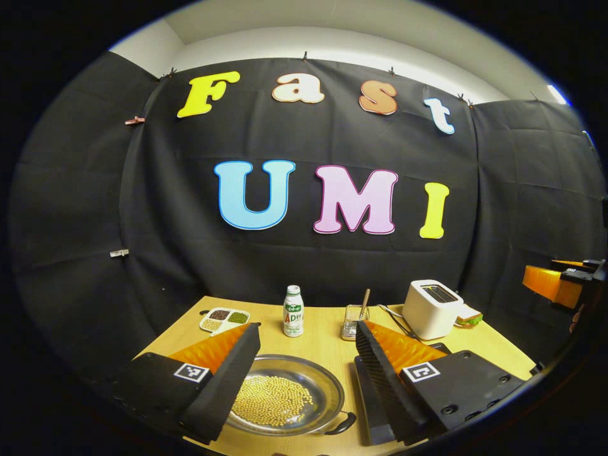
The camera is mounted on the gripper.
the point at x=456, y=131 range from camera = 750 mm
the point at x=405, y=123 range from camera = 764 mm
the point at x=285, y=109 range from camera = 750 mm
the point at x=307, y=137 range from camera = 776 mm
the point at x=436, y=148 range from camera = 774 mm
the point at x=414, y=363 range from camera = 71 mm
